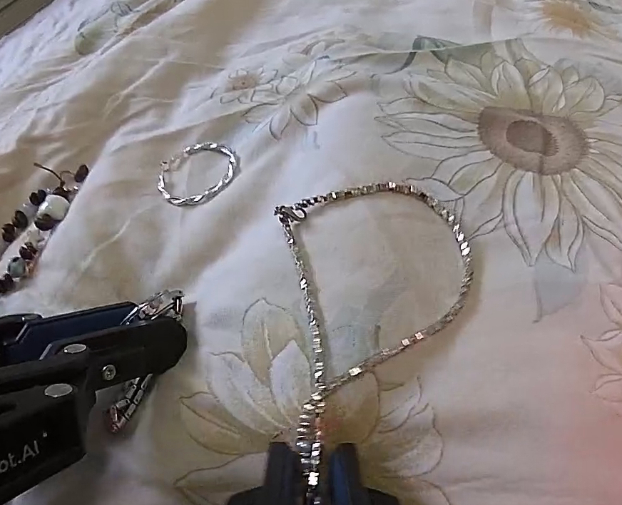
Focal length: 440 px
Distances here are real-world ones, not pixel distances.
I want to know how far pixel column 558, row 258 is from pixel column 62, row 330. Tell me briefly.
Estimated: 17.4 cm.
I want to know how far pixel column 179, row 352 is from pixel column 81, row 385. Tell me briefly.
Estimated: 4.2 cm.
I want to know how far pixel column 319, row 261 is from pixel column 491, row 14. Tell me briefly.
Estimated: 25.3 cm.
Which of pixel column 545, row 123 or pixel column 319, row 261 is the shorter distance from the camera? Tell me briefly.
It's pixel column 319, row 261.
Tell me the distance from the camera to pixel column 558, row 258. Tell me briefly.
About 13.3 cm from the camera.
